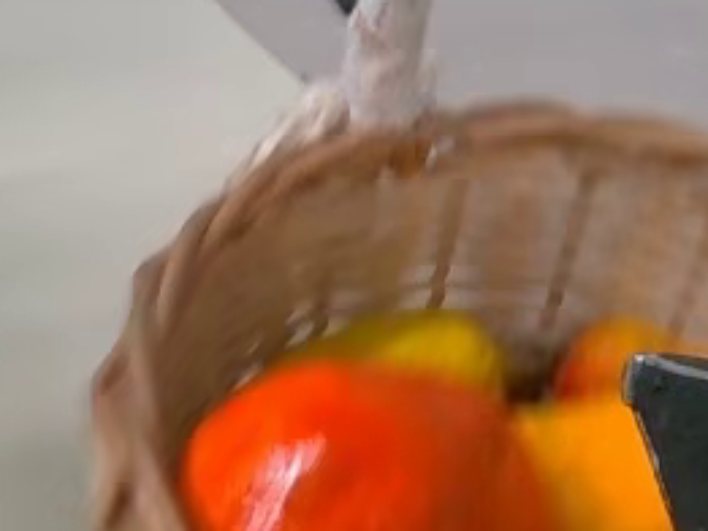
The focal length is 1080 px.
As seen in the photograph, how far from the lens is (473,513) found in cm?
19.2

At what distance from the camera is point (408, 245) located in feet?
0.97

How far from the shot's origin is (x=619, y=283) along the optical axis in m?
0.31

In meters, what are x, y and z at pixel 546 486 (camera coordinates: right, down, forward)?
(0.038, 0.045, 0.223)

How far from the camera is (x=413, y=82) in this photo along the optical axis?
0.26 metres

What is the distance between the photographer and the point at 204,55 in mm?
483

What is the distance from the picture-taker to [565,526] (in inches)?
8.79

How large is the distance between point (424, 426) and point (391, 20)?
0.10 meters

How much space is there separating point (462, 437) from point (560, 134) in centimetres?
11.3

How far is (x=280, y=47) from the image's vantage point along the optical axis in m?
0.50

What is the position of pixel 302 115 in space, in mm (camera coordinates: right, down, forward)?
(-13, -38, 270)

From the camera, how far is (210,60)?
47.9 centimetres

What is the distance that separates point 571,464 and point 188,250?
9.2 centimetres

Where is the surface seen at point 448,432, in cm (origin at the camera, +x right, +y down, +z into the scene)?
(1.7, 3.0, 19.6)

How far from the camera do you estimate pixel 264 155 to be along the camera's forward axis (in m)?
0.26
